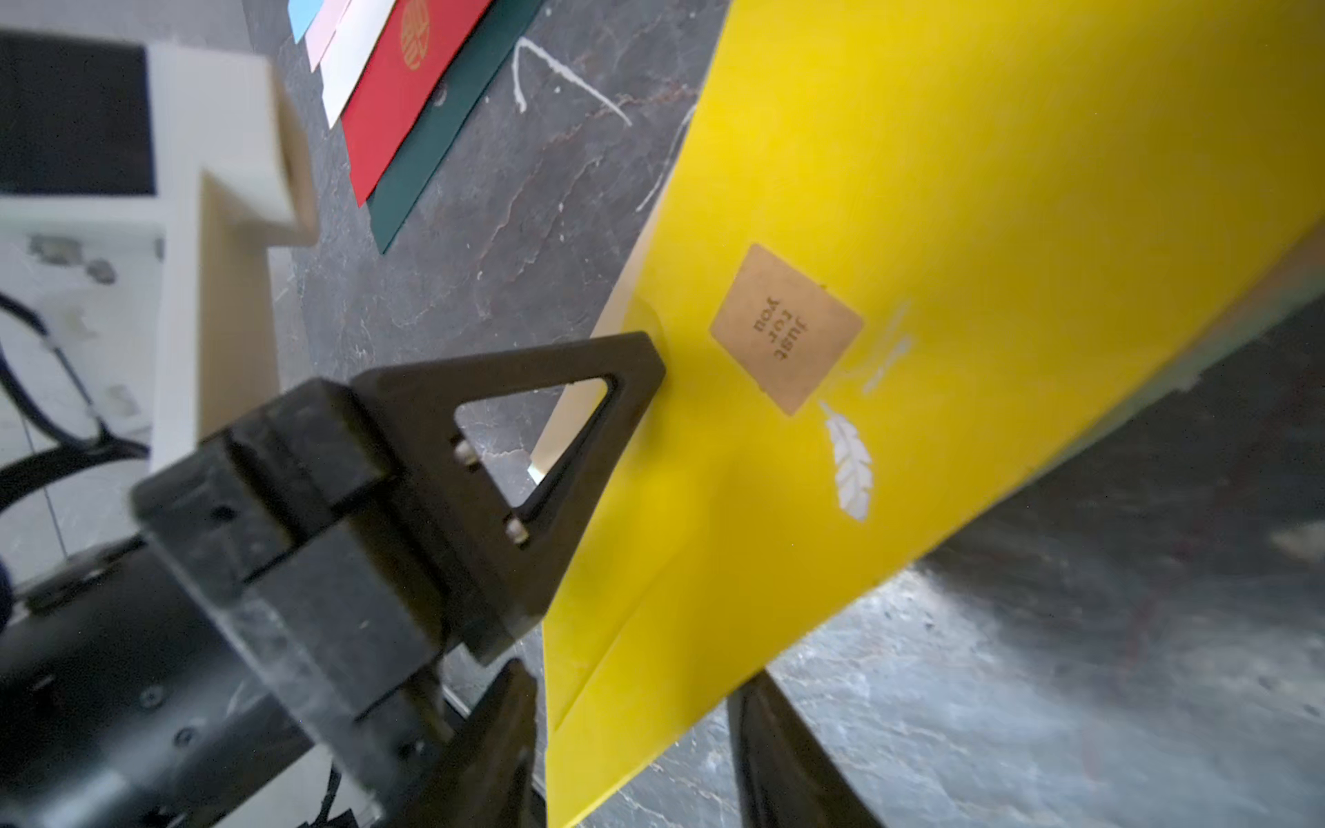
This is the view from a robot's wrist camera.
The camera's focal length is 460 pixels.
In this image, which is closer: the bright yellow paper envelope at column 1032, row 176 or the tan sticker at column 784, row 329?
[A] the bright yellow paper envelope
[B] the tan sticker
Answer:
A
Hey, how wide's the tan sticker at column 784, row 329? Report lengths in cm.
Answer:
3.1 cm
